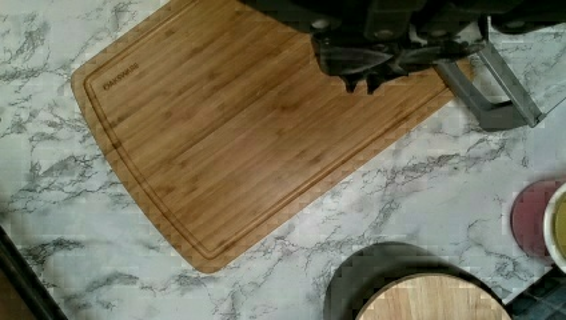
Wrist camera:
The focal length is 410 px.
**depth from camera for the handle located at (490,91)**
0.495 metres.

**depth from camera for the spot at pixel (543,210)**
0.419 metres.

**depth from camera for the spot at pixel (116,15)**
0.496 metres.

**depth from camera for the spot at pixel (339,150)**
0.480 metres.

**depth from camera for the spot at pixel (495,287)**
0.481 metres.

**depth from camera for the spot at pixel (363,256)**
0.458 metres.

